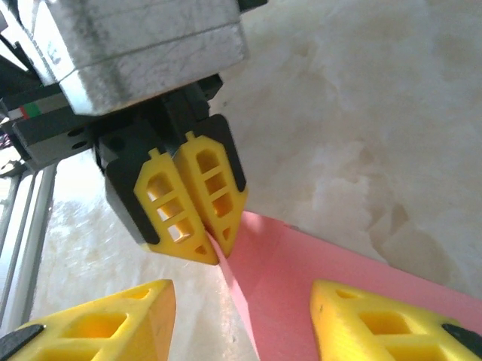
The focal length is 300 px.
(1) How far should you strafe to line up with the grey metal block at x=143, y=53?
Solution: 21 mm to the left
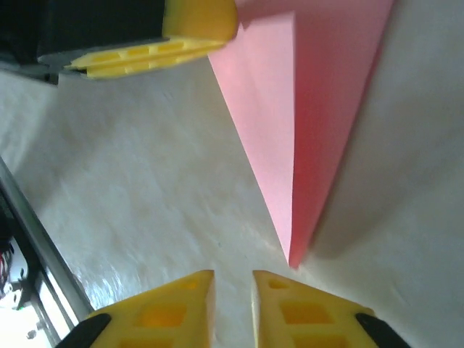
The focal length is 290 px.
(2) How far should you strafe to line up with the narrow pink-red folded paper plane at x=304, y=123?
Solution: 29 mm to the right
